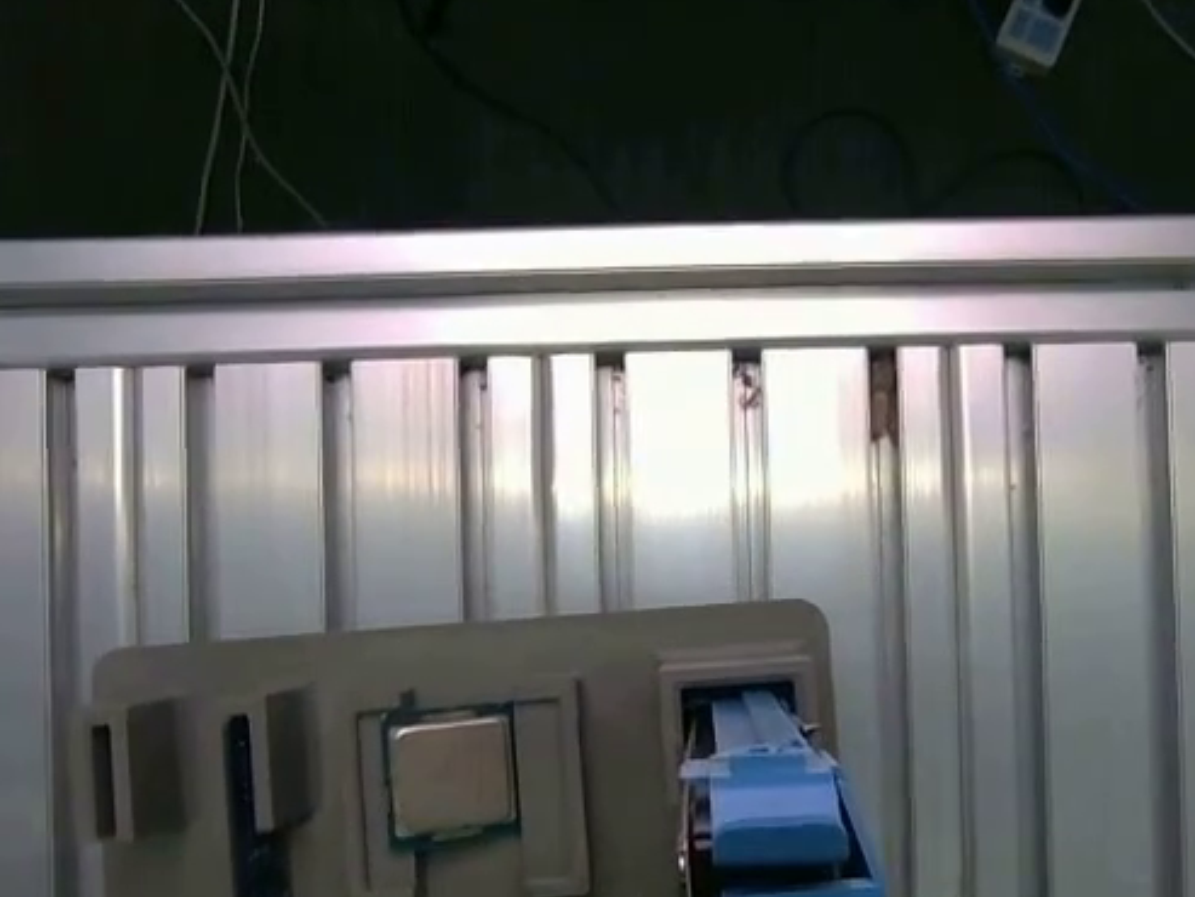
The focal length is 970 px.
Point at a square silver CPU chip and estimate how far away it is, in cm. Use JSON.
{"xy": [449, 776], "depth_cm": 25.9}
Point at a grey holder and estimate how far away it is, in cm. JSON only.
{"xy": [219, 684], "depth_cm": 26.7}
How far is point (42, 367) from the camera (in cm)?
27.8
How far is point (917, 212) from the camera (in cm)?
112.7
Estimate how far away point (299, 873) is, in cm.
26.6
